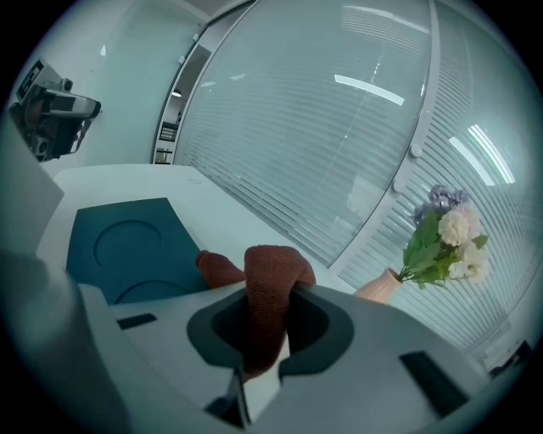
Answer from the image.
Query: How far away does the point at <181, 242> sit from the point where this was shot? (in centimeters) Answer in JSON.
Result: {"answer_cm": 13.7}
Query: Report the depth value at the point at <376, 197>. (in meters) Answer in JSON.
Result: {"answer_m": 0.265}
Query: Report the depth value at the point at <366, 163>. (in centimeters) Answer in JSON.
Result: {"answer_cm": 26.5}
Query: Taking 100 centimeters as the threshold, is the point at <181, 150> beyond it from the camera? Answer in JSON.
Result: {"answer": false}
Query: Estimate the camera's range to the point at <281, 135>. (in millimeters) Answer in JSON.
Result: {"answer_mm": 365}
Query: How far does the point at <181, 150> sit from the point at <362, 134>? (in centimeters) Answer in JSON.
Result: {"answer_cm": 95.3}
